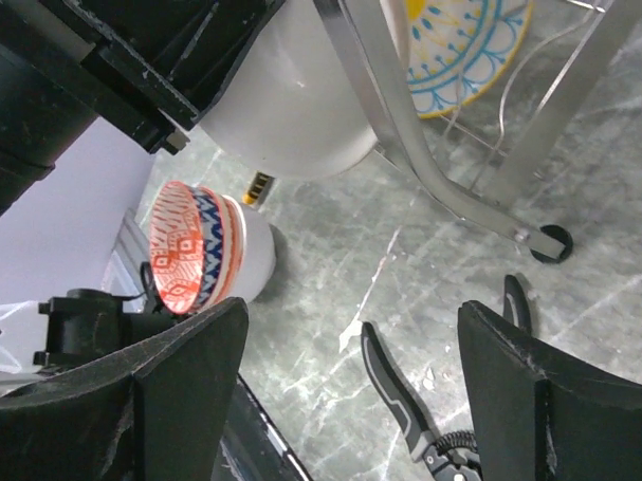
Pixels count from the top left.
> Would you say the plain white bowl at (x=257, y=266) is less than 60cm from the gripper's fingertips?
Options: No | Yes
Yes
